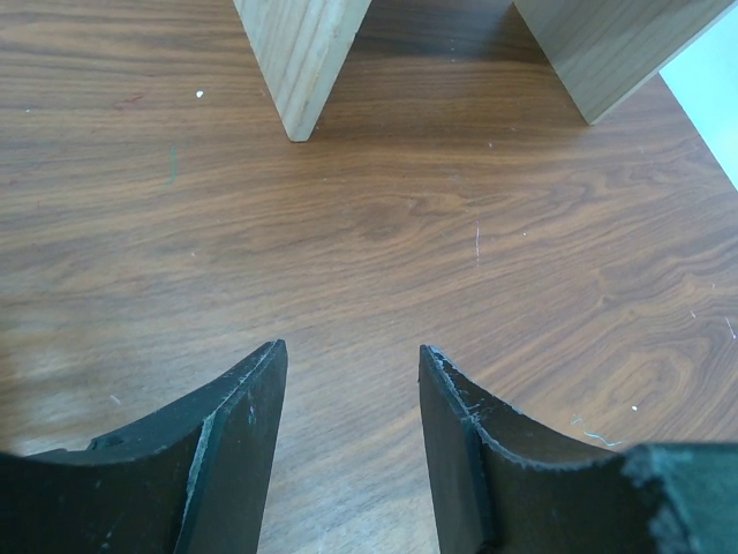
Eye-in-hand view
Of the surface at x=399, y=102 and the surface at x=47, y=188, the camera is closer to the surface at x=47, y=188.
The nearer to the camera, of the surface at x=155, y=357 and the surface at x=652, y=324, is the surface at x=155, y=357.
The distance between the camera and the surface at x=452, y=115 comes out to 43.3 cm.
